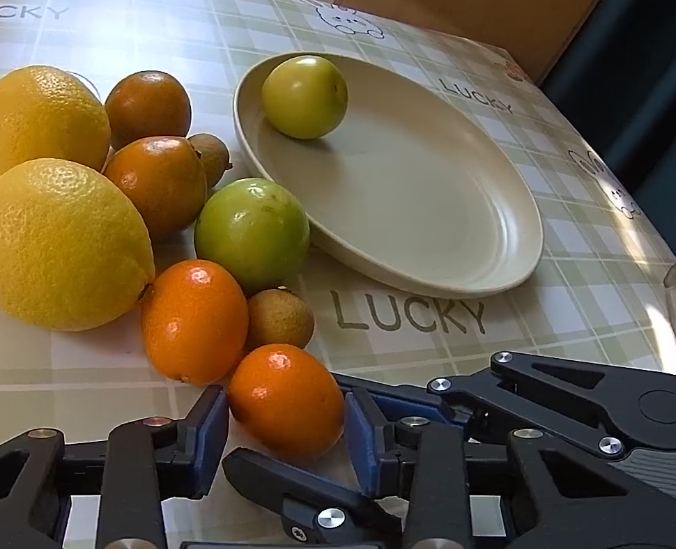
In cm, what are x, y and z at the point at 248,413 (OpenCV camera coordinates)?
(-2.5, 4.0, 14.5)

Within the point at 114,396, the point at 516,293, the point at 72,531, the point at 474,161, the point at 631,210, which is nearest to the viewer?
the point at 72,531

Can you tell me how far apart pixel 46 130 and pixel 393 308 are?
0.552 feet

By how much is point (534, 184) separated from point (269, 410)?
0.328 m

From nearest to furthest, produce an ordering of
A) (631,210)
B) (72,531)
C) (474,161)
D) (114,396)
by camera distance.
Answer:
(72,531) → (114,396) → (474,161) → (631,210)

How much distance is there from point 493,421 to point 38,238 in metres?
0.148

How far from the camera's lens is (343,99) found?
0.896 feet

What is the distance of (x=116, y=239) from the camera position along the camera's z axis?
0.146m

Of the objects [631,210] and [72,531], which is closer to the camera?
[72,531]

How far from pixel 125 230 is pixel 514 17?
2.149ft

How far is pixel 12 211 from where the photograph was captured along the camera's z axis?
13.0 centimetres

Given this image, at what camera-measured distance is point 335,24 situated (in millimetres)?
444

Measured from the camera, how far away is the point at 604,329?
1.030ft

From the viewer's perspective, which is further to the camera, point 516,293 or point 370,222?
point 516,293

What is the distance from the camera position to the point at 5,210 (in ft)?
0.426

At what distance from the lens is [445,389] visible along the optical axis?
168 millimetres

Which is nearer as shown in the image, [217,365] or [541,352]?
[217,365]

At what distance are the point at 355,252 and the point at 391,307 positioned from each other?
0.135 ft

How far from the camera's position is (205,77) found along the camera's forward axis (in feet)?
0.989

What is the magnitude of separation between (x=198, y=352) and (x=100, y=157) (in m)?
0.088

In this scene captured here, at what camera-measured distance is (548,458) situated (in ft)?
0.292

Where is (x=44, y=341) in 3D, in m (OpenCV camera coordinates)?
(-0.102, 0.024, 0.160)

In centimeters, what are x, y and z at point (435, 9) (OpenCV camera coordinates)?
(14.0, -35.8, 63.7)
